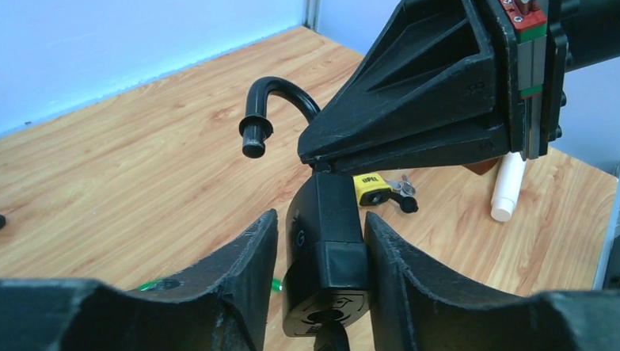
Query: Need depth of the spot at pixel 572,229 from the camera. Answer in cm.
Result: about 45.2cm
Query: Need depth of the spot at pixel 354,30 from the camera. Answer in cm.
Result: about 81.4cm
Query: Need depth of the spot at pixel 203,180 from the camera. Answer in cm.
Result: about 46.1cm
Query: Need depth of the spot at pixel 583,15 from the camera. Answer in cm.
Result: about 11.1cm
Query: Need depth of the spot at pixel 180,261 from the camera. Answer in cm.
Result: about 37.7cm
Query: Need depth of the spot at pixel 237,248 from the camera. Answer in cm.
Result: about 10.1cm
